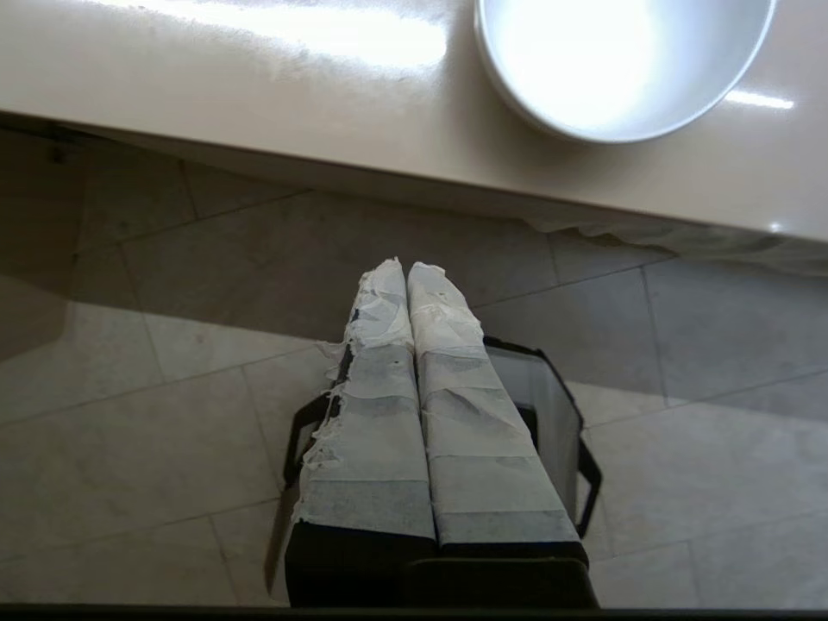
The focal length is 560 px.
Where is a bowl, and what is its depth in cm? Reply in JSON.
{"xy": [617, 59], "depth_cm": 26.4}
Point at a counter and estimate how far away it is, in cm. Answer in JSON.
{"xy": [151, 59], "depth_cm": 29.0}
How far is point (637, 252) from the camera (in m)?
1.192
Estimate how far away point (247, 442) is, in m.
1.288
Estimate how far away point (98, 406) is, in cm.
128.6
